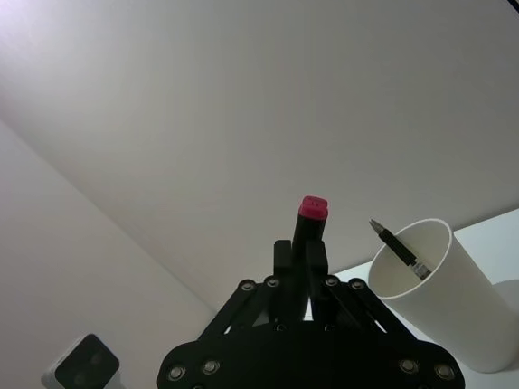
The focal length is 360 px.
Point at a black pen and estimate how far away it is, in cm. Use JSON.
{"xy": [404, 253], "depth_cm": 33.1}
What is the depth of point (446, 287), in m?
0.266
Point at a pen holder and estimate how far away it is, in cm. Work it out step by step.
Position in the image: (454, 305)
Edges: (421, 330), (480, 270)
Span in pixels = √((480 − 421)² + (330 − 270)²) = 84 px
Physical span ≈ 6.9 cm
Distance = focal length × physical span / span in pixels = 360 × 6.9 / 84 = 29.6 cm
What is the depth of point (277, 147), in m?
0.538
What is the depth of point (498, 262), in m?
0.377
